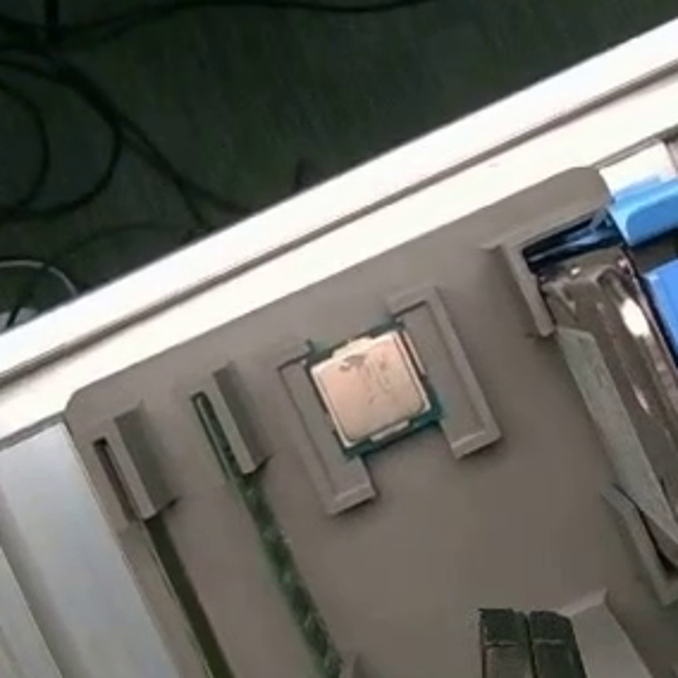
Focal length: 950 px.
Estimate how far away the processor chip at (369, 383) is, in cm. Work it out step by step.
True size ≈ 3.6 cm
Endpoints: (352, 340), (391, 437)
Size in pixels = √((391 − 352)² + (437 − 340)²) = 105 px
Distance from the camera = focal length × true size ÷ size in pixels = 950 × 3.6 ÷ 105 = 32.6 cm
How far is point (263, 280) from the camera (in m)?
0.342
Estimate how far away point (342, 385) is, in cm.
32.0
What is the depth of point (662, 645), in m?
0.334
